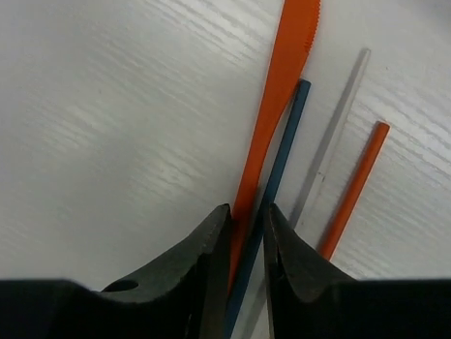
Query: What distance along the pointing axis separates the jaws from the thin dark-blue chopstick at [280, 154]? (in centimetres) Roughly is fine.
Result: ~2 cm.
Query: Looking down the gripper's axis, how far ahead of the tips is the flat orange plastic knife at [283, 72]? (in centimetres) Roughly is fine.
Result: ~4 cm.
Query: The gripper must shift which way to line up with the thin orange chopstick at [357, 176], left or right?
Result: Right.
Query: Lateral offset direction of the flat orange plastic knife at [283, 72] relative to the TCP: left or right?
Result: Right.
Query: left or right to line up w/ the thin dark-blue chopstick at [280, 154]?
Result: Right.
